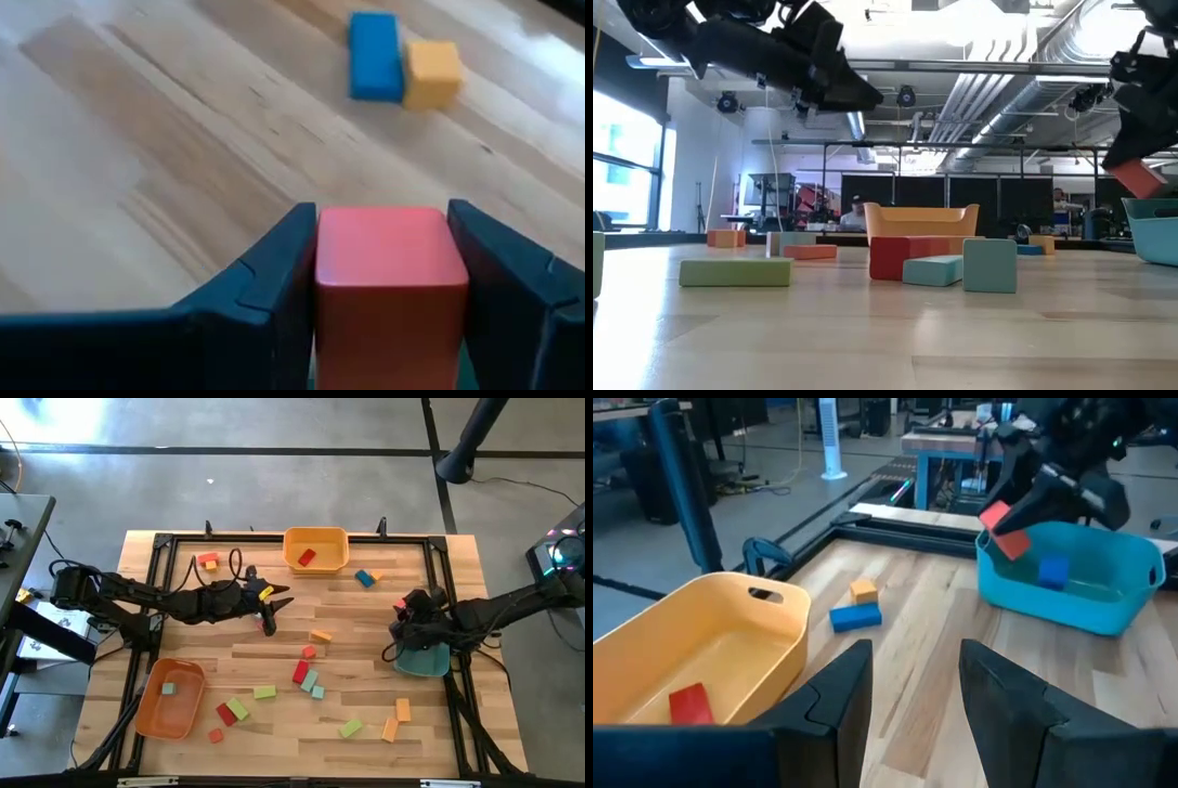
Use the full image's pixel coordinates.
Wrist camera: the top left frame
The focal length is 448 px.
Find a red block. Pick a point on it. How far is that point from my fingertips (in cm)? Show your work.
Where the fingertips would meet: at (388, 219), depth: about 10.9 cm
Red block: at (387, 269), depth: about 8.5 cm
Ahead = object depth - fingertip depth = 8.5 - 10.9 = -2.4 cm
Right of the fingertips: about -0.2 cm
Down from the fingertips: about 0.6 cm
Total distance = sqrt(ahead^2 + right^2 + down^2) = sqrt((-2.4)^2 + (-0.2)^2 + 0.6^2) = 2.5 cm
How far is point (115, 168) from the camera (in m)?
0.232
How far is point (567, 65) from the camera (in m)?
0.313
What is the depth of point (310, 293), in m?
0.085
